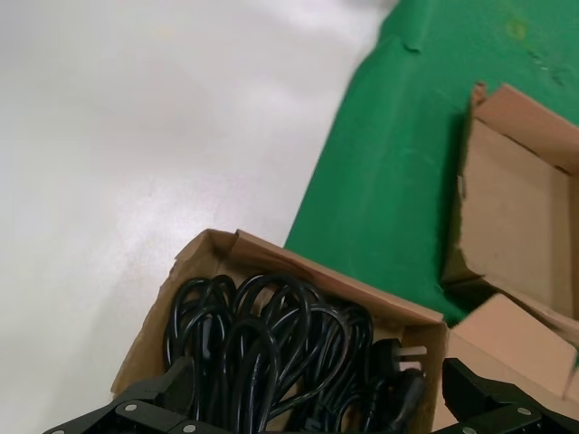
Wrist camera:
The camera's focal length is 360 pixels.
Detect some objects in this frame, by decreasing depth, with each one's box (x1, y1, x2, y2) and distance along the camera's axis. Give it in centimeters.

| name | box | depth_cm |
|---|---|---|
| brown cardboard box | [442, 86, 579, 345] | 41.2 |
| brown cardboard box | [433, 295, 579, 429] | 30.1 |
| brown cardboard box | [111, 230, 448, 433] | 27.5 |
| black power cable | [164, 274, 387, 434] | 23.2 |

